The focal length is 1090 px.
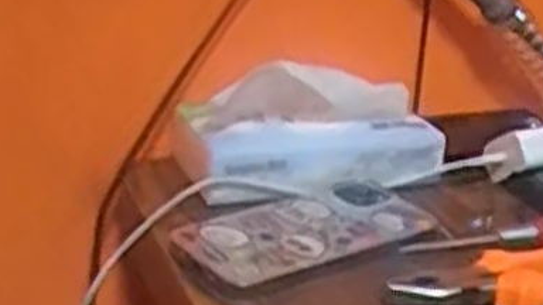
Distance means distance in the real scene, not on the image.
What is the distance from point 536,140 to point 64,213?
30.3cm

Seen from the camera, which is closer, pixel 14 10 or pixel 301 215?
pixel 14 10

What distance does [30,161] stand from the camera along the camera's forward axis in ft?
2.124

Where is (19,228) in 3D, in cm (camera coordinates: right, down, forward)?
(-16.1, 4.8, 69.3)

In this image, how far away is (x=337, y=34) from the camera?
66.8 cm

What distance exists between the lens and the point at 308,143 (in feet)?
2.046

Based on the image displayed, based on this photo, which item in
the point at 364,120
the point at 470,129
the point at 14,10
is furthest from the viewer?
the point at 470,129

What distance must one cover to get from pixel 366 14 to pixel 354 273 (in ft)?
0.612

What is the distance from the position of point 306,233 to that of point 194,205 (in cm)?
6.7

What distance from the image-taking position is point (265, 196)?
604 millimetres

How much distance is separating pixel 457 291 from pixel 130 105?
246 millimetres

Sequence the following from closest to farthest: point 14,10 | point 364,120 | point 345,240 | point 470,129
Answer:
point 14,10 < point 345,240 < point 364,120 < point 470,129

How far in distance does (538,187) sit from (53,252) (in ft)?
1.041

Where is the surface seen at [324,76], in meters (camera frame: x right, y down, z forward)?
(0.029, -0.042, 0.599)

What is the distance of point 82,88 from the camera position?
24.40 inches

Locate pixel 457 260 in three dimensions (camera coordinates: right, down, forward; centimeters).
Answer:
(9.5, 5.5, 55.8)

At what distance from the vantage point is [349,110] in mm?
623

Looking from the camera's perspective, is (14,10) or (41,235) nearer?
(14,10)

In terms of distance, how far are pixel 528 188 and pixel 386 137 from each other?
93mm

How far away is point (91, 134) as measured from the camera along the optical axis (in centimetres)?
66.1

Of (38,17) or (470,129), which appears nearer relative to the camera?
(38,17)

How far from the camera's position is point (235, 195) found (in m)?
0.601

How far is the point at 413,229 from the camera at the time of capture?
0.587 meters
